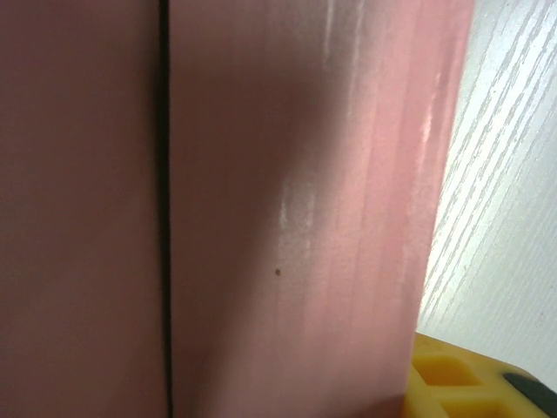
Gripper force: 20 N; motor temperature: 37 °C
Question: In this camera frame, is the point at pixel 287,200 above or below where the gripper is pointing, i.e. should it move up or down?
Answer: up

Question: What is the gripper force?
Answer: 20 N

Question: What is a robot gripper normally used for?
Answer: Grasping and holding objects

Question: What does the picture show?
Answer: A close-up of a smooth pink surface with a dark vertical gap and a small brown speck, beside a pale wood-grain surface and a yellow piece with a black part at the lower right.

